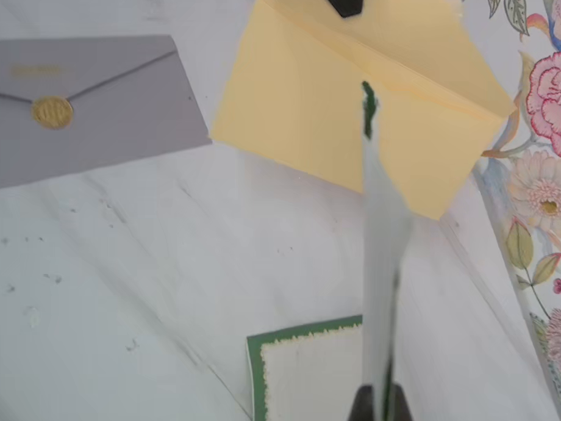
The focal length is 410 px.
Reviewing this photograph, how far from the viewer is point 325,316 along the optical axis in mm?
399

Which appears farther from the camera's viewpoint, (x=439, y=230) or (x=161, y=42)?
(x=439, y=230)

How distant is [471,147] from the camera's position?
271 mm

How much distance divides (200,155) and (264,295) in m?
0.131

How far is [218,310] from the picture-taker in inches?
14.22

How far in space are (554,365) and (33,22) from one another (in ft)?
2.317

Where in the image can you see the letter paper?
(379, 240)

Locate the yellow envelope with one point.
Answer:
(357, 94)

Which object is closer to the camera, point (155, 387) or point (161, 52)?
point (155, 387)

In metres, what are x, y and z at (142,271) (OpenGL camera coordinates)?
(-0.099, -0.041, -0.349)

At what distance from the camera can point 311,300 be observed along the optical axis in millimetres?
399

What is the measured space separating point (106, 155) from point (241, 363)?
7.41 inches

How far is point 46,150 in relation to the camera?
1.148 feet

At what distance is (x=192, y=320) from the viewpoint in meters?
0.352

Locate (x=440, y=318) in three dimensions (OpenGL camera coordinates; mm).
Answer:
(187, -117, -457)

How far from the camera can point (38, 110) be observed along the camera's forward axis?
35.5cm

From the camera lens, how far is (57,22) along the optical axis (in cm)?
38.5

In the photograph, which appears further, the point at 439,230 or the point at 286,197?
the point at 439,230

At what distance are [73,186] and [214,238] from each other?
10.8cm
